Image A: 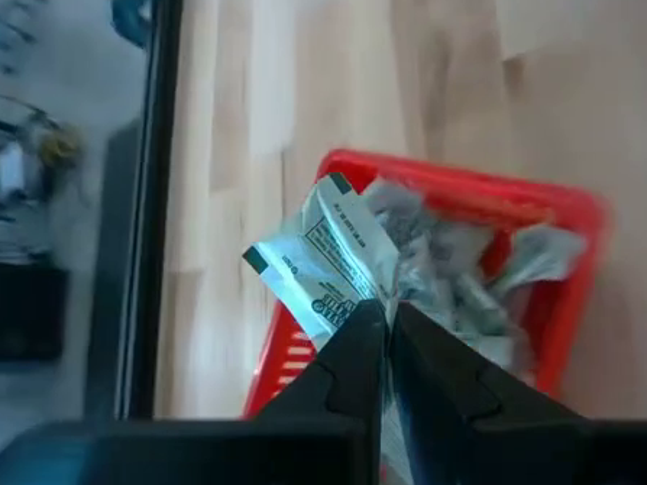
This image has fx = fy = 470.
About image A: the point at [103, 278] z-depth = 2.17 metres
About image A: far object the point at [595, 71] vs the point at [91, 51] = The point at [91, 51]
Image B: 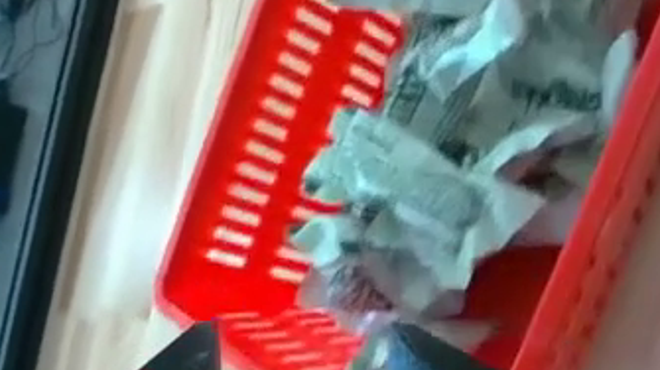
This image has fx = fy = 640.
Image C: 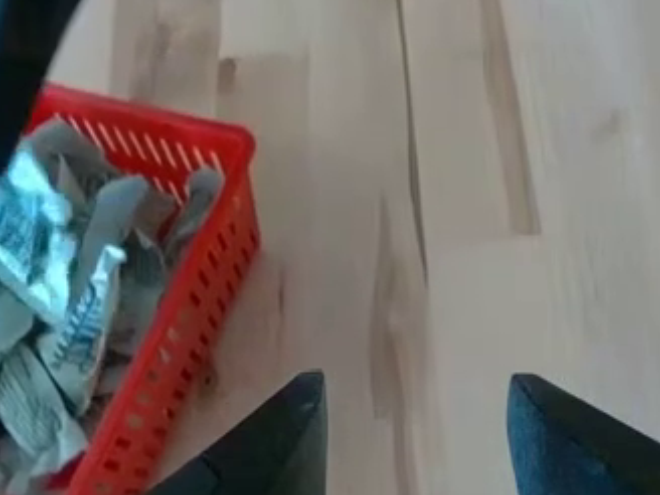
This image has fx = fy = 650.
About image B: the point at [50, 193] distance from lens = 0.34 metres
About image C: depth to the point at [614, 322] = 0.22 metres
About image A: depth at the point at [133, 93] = 2.30 metres
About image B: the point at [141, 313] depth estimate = 0.28 metres
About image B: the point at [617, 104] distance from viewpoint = 0.14 metres
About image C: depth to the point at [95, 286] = 0.20 metres
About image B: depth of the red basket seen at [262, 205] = 0.20 metres
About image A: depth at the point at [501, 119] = 0.21 metres
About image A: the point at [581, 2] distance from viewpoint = 0.20 metres
